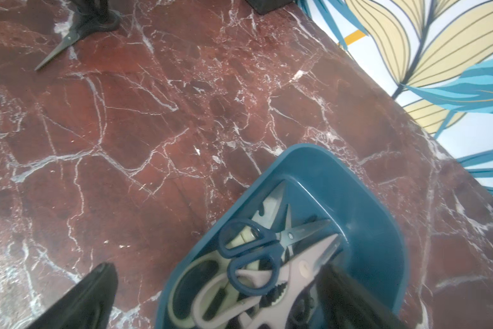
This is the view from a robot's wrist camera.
| the scissors @ 298,271 horizontal offset from tool tip (inches; count right as positive) | 3.4 |
| tool tip to the scissors @ 298,271 along axis (inches) | 3.5 |
